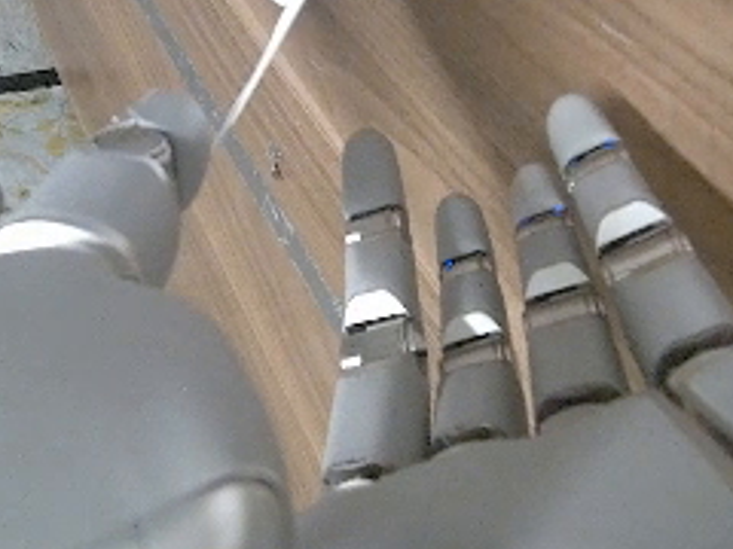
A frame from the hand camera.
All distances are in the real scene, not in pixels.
Compute the norm of the vector from pixel (123, 56) to pixel (728, 172).
Answer: Approximately 534 mm.
Distance of pixel (649, 532) from the lens?
Answer: I'd say 61 mm.
Can you tell how far pixel (731, 41) is from the camera?
Answer: The camera is 165 mm from pixel (731, 41).
